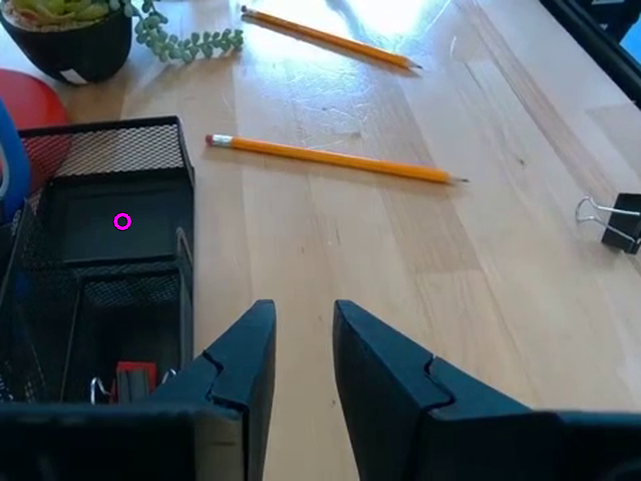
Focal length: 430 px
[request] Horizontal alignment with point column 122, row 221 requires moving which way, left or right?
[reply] left
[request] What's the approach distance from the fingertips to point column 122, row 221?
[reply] 175 millimetres
